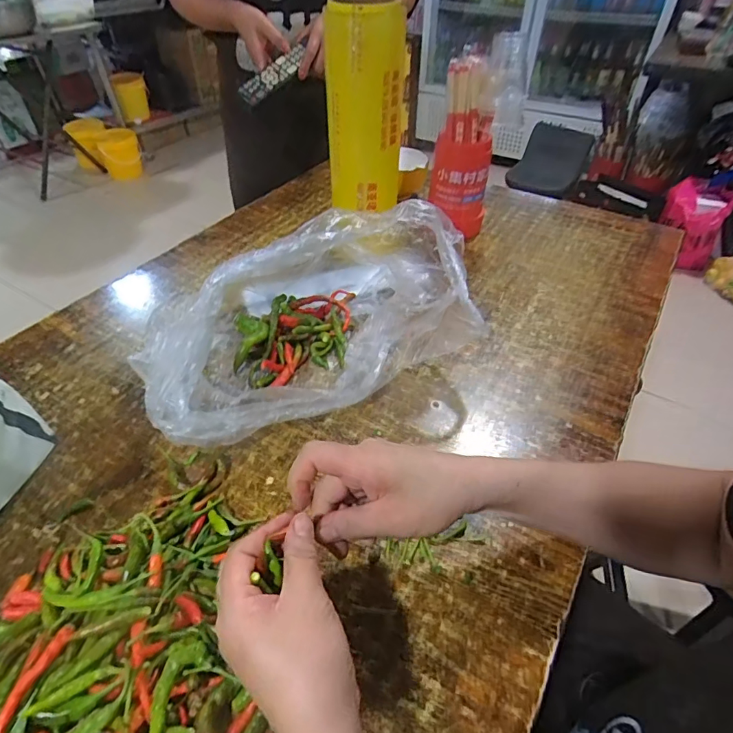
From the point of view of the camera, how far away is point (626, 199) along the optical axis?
150.0cm

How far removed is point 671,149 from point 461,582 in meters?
1.94

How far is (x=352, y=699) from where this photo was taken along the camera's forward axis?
25.2cm

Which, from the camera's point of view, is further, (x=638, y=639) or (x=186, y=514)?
(x=638, y=639)

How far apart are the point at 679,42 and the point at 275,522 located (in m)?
1.56

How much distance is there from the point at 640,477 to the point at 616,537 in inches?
1.91

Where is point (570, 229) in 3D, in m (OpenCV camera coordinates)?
(0.328, -0.220, 0.762)

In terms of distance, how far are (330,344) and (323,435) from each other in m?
0.14

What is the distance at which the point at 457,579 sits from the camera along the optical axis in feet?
1.26

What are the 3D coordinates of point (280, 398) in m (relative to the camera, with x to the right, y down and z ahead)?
(-0.087, 0.033, 0.476)

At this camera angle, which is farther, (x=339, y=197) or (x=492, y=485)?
(x=339, y=197)

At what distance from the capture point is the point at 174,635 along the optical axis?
34.5cm

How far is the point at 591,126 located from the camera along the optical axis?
1634 mm

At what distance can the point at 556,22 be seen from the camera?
1399mm

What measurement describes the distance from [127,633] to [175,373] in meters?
0.21

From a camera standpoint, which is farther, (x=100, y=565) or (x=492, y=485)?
(x=100, y=565)

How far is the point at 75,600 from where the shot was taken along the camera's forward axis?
0.34m

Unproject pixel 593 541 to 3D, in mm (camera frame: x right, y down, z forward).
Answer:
(172, 133, 357)

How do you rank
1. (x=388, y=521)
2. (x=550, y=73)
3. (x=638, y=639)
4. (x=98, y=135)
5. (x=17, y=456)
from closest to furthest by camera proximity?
1. (x=388, y=521)
2. (x=17, y=456)
3. (x=638, y=639)
4. (x=550, y=73)
5. (x=98, y=135)

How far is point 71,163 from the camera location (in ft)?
7.39

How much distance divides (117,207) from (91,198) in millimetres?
110

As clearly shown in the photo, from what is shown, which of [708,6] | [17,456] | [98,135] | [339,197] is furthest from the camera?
[98,135]

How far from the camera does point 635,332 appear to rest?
596mm
